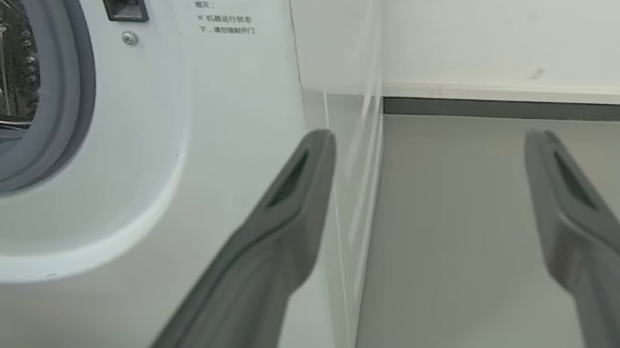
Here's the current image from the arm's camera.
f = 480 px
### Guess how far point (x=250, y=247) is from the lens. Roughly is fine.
9 centimetres

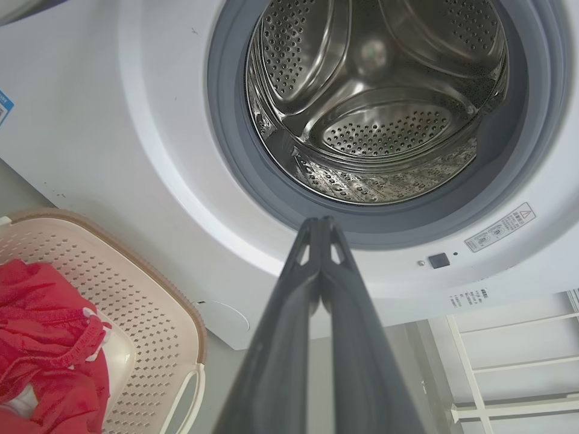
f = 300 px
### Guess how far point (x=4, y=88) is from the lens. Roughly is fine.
36 centimetres

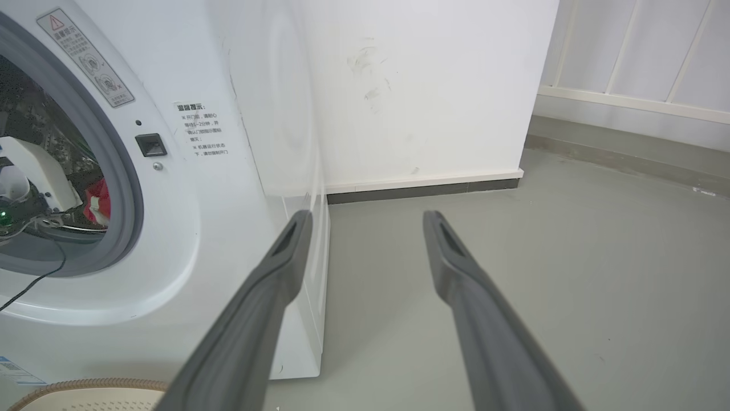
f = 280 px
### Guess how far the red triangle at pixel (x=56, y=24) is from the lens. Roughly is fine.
21 centimetres

